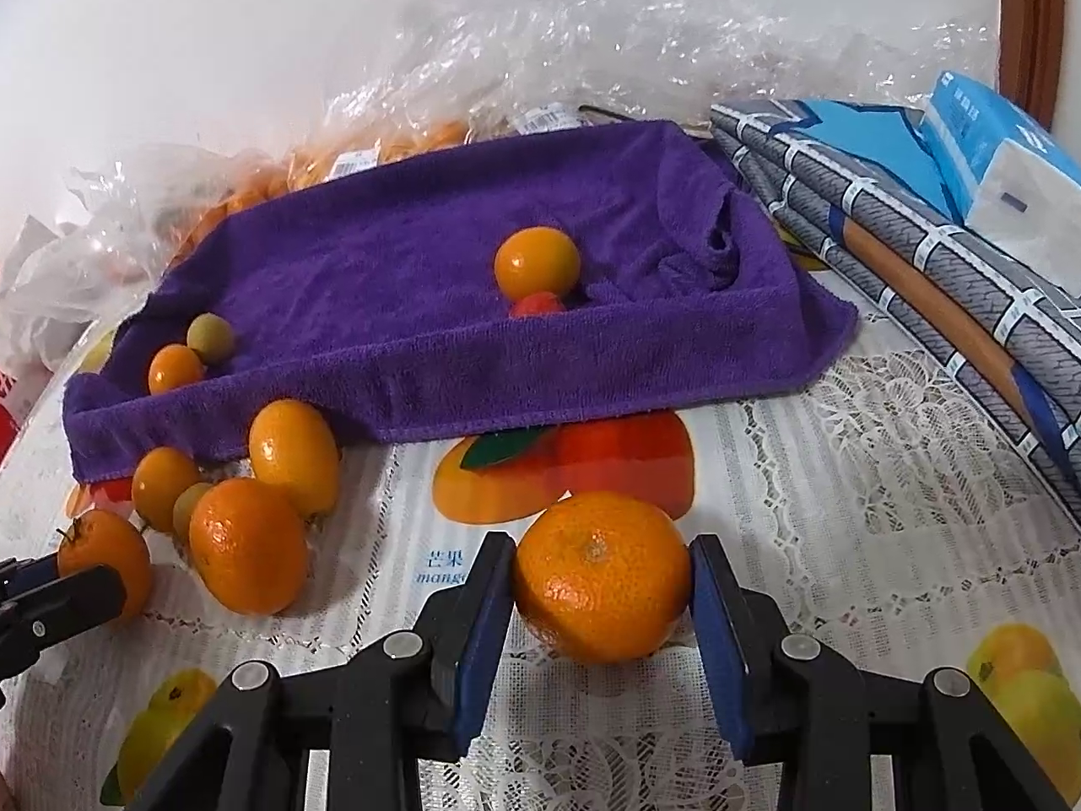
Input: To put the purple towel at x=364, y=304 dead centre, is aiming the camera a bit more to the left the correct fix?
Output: yes
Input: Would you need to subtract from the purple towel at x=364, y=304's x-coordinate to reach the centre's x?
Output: no
